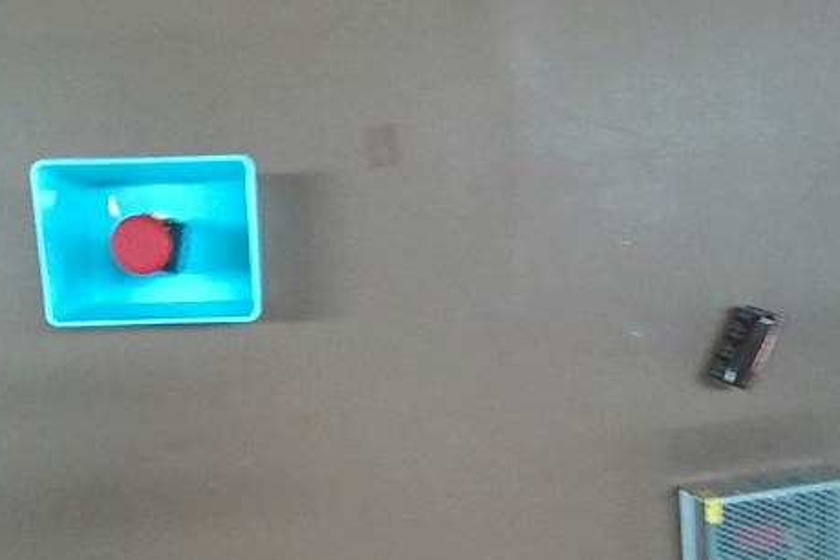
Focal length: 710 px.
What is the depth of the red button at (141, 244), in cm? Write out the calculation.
True size ≈ 4.0 cm
Edge pixels: (112, 244), (174, 244)
Apparent size = 174 - 112 = 62 px
Depth = focal length × true size / apparent size = 710 × 4.0 / 62 = 45.8 cm
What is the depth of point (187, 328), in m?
0.552
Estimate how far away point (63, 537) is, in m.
0.583
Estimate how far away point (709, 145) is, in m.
0.532
